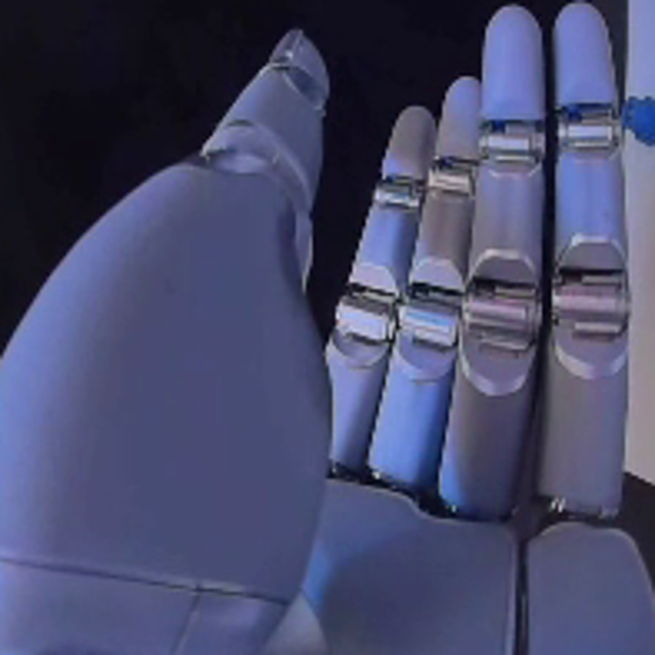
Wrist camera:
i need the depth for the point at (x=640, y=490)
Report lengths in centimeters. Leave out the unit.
22.1
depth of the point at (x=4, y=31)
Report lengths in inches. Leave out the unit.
25.9
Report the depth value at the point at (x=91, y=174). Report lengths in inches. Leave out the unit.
25.7
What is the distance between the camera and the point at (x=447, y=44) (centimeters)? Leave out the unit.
58.6
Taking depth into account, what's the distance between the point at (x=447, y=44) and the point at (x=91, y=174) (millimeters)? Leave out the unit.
572
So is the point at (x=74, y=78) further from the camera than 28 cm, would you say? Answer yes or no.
yes
